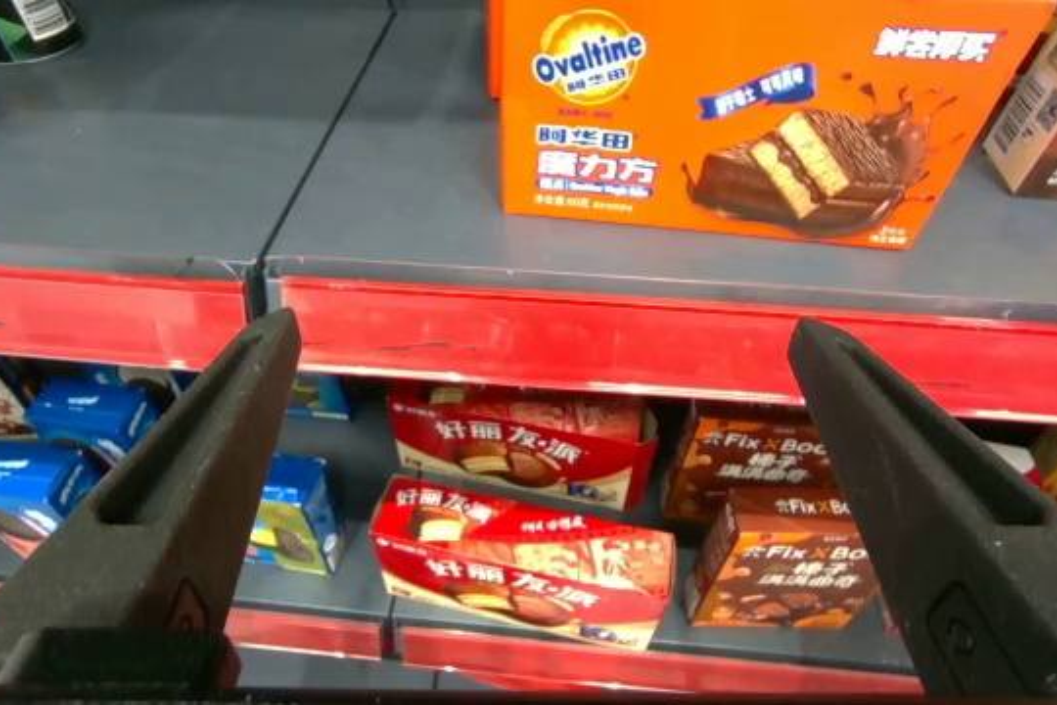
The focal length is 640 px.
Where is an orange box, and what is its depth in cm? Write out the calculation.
Position in the image: (764, 118)
Endpoints: (500, 125), (983, 125)
Apparent span = 983 − 500 = 483 px
Physical span ≈ 17.0 cm
Distance = focal length × physical span ÷ apparent span = 640 × 17.0 ÷ 483 = 22.5 cm
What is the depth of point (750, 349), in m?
0.25
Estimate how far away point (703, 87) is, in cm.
22.5
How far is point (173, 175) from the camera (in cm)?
31.1
